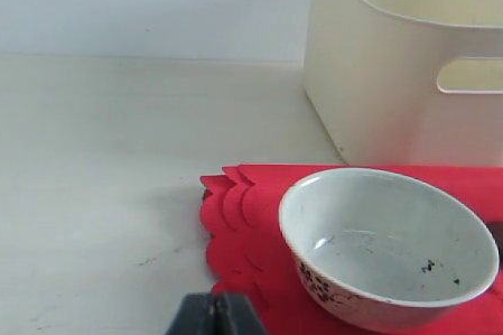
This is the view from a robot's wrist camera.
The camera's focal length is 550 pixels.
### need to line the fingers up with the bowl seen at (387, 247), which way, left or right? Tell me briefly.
With respect to the fingers, the bowl seen at (387, 247) is located on the right.

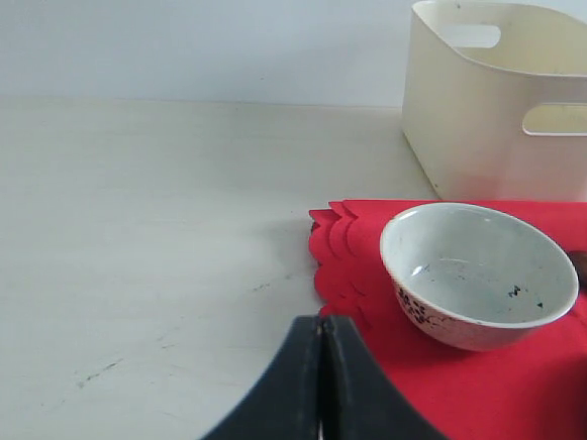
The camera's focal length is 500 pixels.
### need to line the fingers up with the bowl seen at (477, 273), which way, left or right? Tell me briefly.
With respect to the fingers, the bowl seen at (477, 273) is located on the right.

